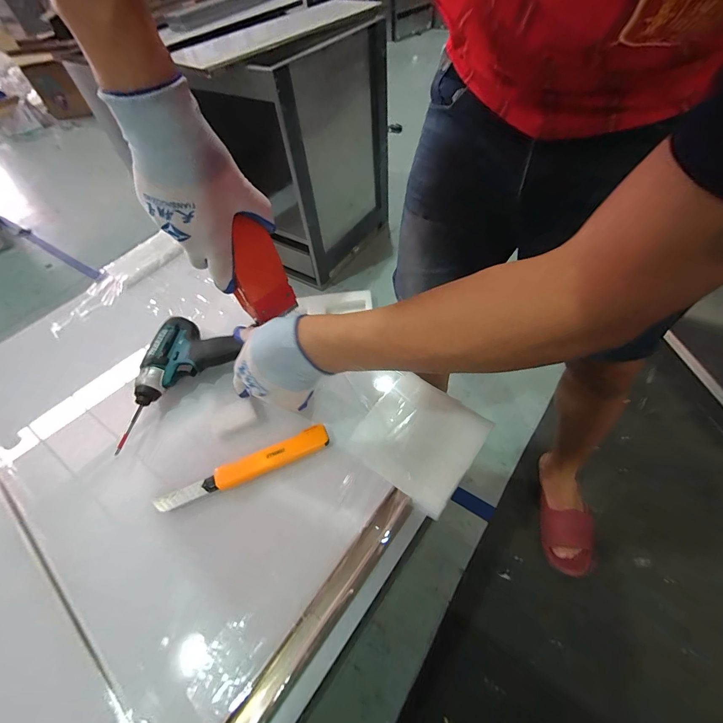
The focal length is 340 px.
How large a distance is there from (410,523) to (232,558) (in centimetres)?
20.4

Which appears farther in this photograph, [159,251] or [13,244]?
[13,244]

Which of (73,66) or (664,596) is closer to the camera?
(664,596)

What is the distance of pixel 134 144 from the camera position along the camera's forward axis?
29.5 centimetres

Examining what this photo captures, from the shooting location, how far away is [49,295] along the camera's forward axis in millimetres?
1562

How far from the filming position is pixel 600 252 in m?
0.218

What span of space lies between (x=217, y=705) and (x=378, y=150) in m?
1.578

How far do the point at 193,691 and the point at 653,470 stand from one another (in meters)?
1.288

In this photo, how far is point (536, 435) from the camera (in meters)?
0.984

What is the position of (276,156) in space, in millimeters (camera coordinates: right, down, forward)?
(-334, -805, 1314)

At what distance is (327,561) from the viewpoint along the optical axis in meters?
0.360

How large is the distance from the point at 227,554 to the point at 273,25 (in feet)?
4.691

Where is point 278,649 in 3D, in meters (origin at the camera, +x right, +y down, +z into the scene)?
(-0.080, 0.275, 0.321)

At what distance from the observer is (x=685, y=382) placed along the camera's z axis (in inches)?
44.05

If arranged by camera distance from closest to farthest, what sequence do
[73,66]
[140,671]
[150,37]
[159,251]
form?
1. [150,37]
2. [140,671]
3. [159,251]
4. [73,66]

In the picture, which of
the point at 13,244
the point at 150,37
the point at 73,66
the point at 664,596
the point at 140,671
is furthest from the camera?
the point at 13,244

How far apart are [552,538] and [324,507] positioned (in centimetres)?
68.5

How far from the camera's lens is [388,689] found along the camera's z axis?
68.0 centimetres

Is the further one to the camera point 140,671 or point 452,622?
point 452,622

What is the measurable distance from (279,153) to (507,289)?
4.452 feet

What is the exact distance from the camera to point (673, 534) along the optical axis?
920mm

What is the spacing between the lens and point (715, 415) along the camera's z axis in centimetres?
101.4

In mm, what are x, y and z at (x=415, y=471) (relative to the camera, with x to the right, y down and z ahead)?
(64, 130, 398)
